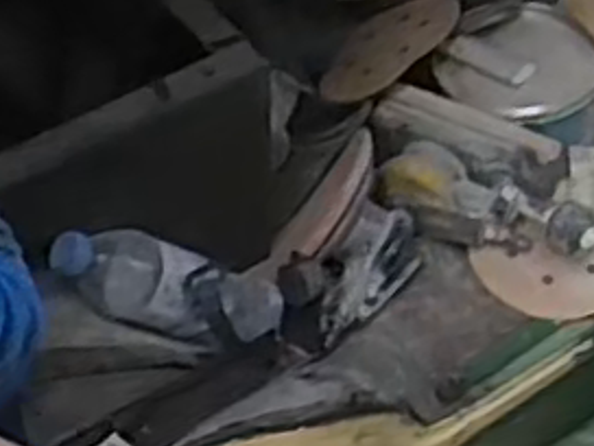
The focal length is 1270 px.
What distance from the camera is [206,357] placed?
914 millimetres

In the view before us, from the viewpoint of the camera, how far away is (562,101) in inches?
42.51

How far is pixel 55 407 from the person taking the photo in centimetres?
78.8

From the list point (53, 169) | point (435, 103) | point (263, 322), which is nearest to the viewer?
point (53, 169)

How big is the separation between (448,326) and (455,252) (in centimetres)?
6.3

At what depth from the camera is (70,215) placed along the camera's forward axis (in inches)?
34.53

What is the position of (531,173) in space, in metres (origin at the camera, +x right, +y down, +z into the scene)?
(0.195, -0.041, 1.050)

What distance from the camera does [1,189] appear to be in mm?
819

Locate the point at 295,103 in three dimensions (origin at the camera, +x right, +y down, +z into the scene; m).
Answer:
(-0.001, -0.101, 1.084)

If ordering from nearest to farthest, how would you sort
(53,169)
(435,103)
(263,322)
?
(53,169)
(263,322)
(435,103)

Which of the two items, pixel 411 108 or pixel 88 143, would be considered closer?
pixel 88 143

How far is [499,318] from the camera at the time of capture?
1022 mm

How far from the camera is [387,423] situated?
0.882 m

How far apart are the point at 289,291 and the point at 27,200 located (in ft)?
0.620

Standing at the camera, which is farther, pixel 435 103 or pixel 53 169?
pixel 435 103

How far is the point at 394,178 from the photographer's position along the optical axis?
3.440 ft

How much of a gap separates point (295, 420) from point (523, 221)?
34.1 centimetres

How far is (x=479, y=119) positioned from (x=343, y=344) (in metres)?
0.221

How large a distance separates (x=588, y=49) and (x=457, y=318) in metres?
0.265

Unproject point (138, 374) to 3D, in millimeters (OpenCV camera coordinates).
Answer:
(-106, 102, 850)

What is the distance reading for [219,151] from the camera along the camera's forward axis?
0.926m

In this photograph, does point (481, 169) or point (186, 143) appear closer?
point (186, 143)

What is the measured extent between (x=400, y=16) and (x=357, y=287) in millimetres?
264
